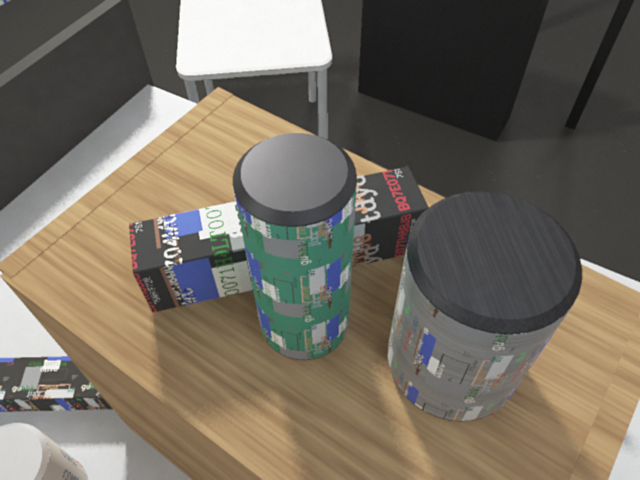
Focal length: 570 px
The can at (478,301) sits 23 cm from the camera.
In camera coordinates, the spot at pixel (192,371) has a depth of 33 cm.
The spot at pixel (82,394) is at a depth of 60 cm.
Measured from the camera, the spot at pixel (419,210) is 34 cm away.
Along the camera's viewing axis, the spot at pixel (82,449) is 60 cm out.
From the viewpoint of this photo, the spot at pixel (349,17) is 253 cm away.
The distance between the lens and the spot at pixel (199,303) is 36 cm.
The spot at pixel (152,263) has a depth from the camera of 32 cm.
